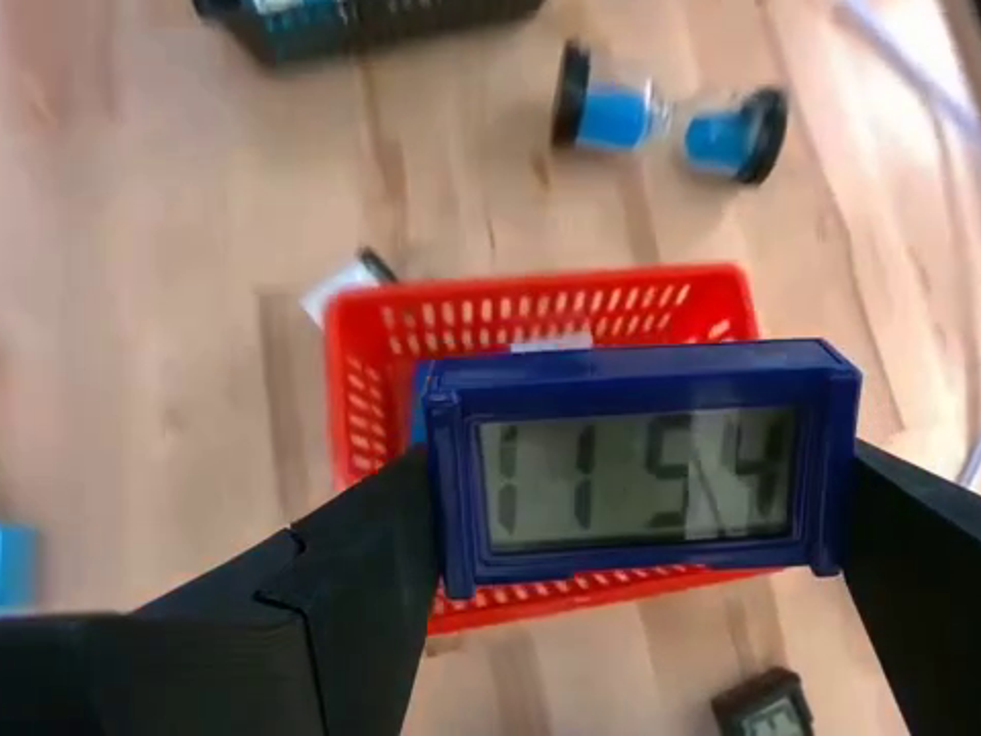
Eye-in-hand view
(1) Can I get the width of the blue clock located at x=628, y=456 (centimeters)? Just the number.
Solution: 3.2
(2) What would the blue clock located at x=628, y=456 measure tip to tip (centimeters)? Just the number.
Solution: 6.0
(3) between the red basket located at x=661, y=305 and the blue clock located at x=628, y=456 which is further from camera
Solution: red basket
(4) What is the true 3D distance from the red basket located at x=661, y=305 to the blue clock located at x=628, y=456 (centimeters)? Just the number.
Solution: 17.6
